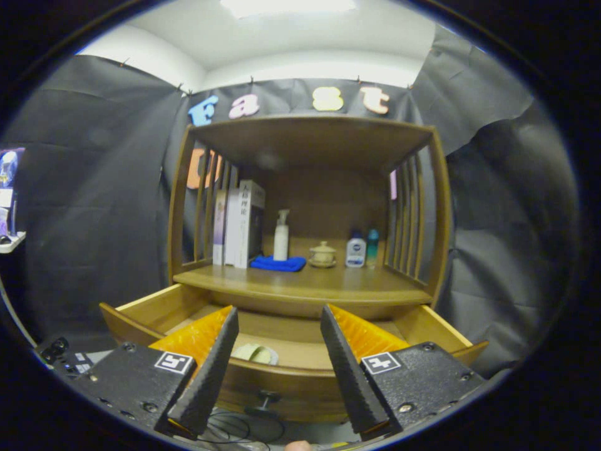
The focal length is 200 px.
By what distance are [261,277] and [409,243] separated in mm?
374

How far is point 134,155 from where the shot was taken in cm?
78.3

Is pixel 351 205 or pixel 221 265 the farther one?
pixel 351 205

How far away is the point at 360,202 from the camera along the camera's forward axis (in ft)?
2.150

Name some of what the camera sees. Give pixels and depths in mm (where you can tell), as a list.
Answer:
- top shelf [309,134]: 405 mm
- small lidded cup [323,253]: 584 mm
- blue cloth [283,266]: 524 mm
- small dark knob [267,398]
- white pump bottle [281,235]: 626 mm
- countertop stand books [240,225]: 520 mm

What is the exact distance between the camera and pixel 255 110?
1.090m

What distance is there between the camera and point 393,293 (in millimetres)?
343

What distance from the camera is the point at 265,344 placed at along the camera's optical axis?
303mm

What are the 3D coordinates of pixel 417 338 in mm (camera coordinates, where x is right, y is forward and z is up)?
(225, 268, -238)

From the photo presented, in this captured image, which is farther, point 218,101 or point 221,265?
point 218,101

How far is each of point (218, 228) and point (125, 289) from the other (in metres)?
0.916

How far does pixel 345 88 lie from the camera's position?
3.440ft

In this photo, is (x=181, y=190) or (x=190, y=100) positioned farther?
(x=190, y=100)

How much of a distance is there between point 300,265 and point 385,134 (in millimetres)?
432

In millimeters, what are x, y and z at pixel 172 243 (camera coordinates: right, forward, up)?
(-261, 352, -43)

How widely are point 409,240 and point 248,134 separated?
0.481 metres

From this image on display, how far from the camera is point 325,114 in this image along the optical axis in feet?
1.077

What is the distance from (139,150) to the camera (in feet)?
2.668
